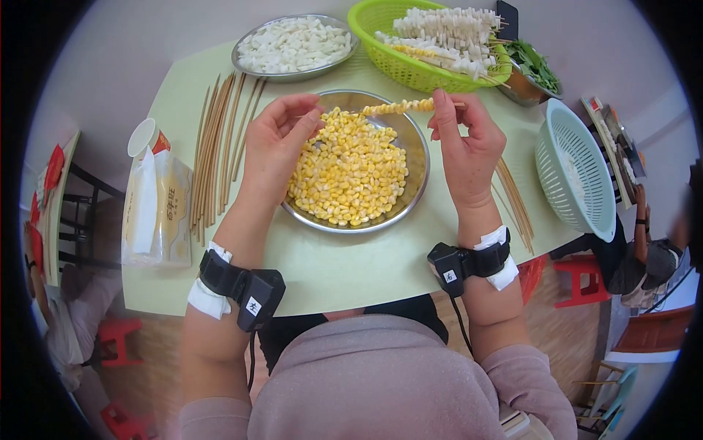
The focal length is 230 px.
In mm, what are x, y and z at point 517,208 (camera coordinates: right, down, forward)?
(276, -13, 335)

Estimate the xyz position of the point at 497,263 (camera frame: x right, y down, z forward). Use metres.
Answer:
(0.155, 0.055, 0.223)

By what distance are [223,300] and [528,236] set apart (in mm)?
460

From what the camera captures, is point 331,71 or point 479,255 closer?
point 479,255

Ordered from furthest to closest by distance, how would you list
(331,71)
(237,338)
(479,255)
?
(331,71) > (479,255) > (237,338)

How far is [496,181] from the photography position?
343mm

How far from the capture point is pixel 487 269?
227 millimetres

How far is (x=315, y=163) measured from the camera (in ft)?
0.946

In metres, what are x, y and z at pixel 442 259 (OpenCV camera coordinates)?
(0.089, 0.049, 0.239)

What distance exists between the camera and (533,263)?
1016 millimetres

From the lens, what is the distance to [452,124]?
179 millimetres

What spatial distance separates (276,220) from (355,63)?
0.331m

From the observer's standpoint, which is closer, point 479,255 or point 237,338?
point 237,338

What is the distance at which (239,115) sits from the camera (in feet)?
0.992

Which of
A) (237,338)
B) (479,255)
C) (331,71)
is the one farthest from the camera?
(331,71)

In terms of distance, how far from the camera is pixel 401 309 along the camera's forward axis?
0.500 metres

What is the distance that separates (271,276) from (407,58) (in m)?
0.319

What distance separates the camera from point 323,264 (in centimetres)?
27.2

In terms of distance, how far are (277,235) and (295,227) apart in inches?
1.01

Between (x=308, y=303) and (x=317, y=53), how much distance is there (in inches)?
16.06

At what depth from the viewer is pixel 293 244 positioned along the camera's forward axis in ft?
0.893

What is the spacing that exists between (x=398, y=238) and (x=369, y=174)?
9.3 cm
